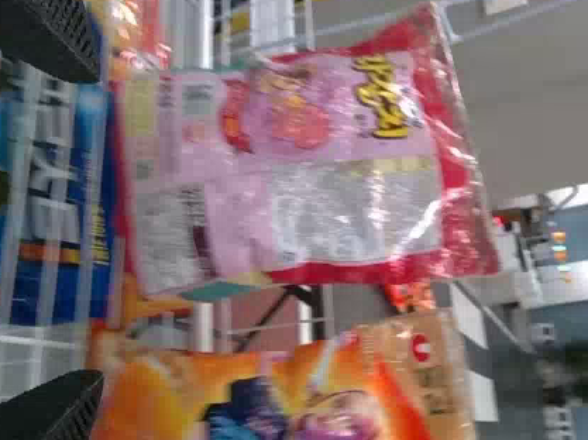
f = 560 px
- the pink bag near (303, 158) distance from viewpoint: 30.9 centimetres
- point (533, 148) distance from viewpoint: 185.9 centimetres
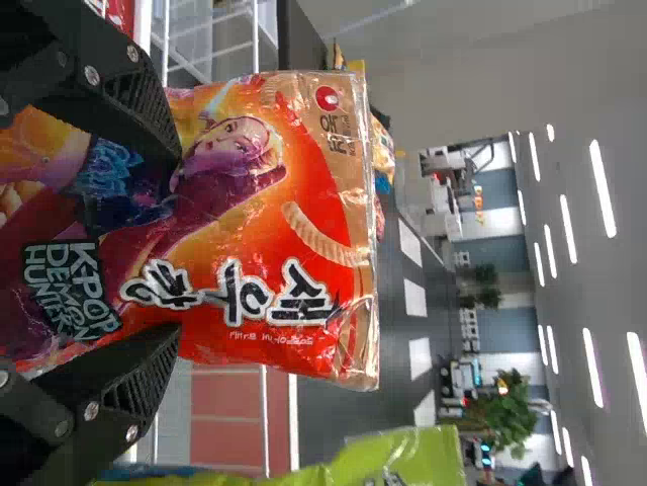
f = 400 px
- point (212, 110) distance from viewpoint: 17.9 centimetres
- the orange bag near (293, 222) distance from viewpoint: 17.4 centimetres
